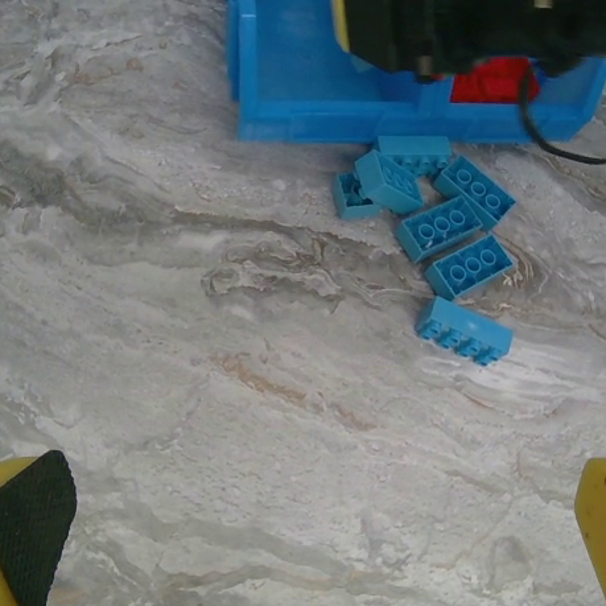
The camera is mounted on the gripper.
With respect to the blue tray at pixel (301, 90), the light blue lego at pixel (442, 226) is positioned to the right in the frame.
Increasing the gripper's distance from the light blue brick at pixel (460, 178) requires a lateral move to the left.
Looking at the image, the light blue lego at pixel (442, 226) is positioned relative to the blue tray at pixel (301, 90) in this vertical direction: down.
